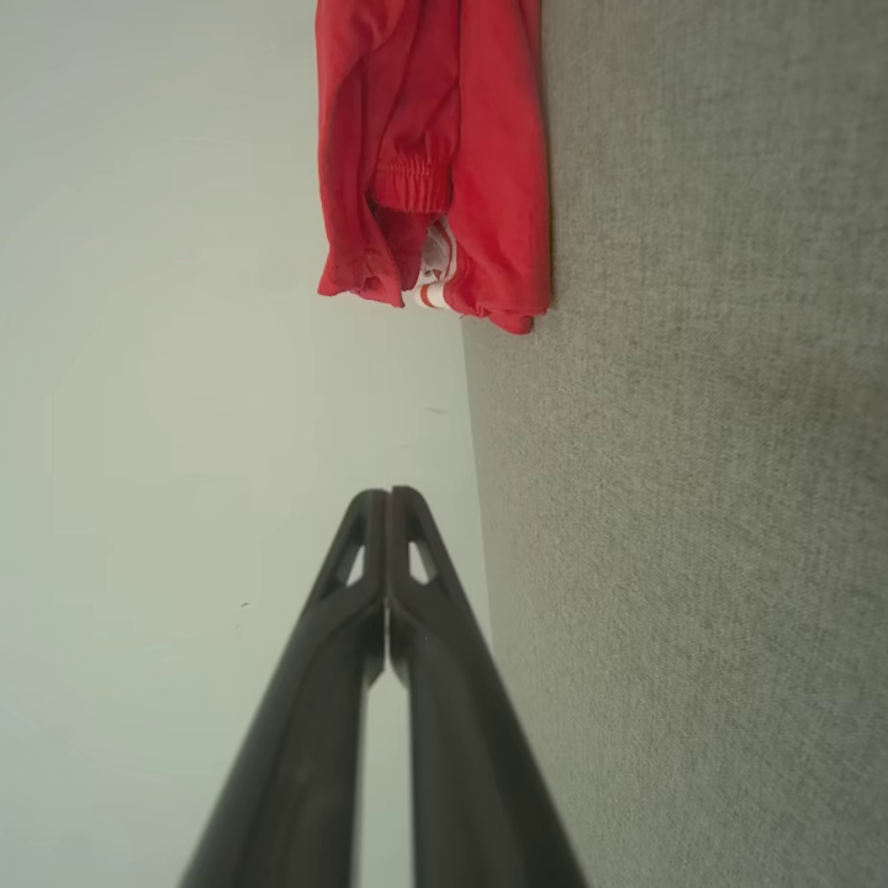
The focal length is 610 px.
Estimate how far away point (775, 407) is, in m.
0.121
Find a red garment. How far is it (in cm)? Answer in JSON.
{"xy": [428, 63], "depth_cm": 19.0}
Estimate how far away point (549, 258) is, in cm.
19.2
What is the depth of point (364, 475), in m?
0.597
